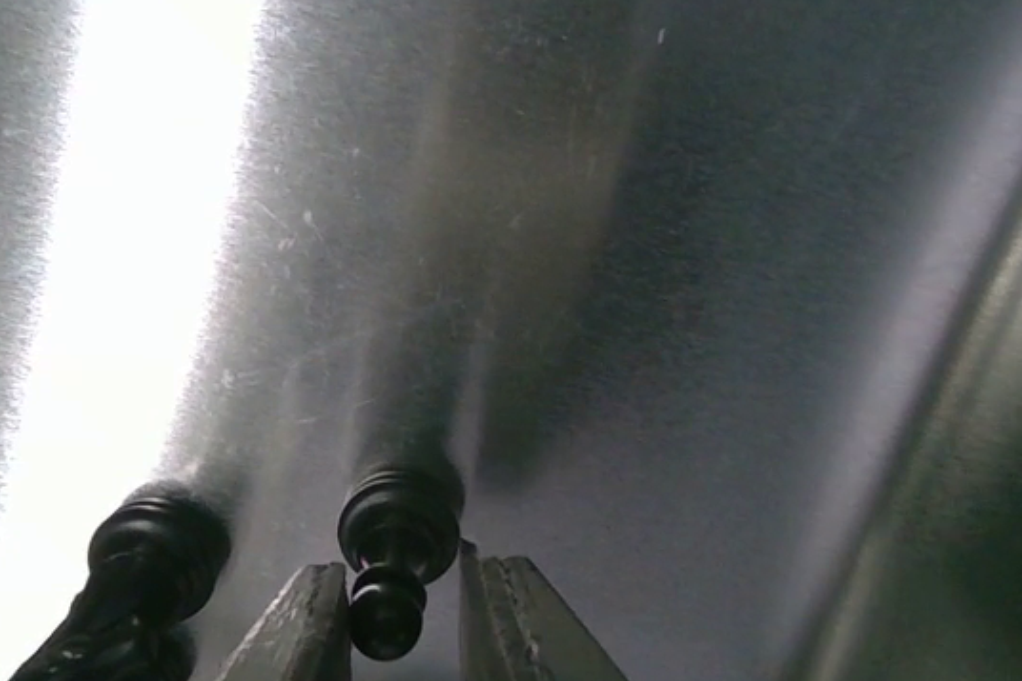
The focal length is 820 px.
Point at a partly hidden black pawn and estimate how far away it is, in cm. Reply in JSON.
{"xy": [399, 517], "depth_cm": 10.2}
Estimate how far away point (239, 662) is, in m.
0.067
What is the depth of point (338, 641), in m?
0.073
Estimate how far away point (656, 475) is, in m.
0.104
